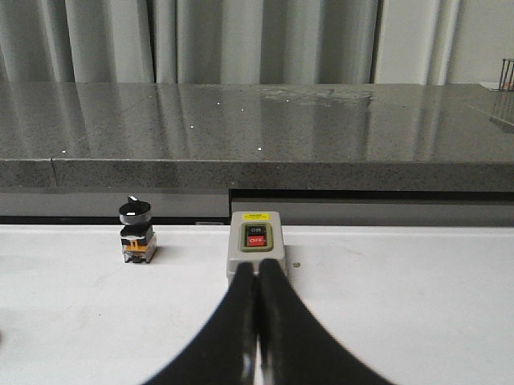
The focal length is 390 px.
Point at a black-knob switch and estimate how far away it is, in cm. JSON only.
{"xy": [136, 230], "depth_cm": 42.5}
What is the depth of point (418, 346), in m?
0.329
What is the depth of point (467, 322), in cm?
35.2
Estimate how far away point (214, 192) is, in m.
0.500
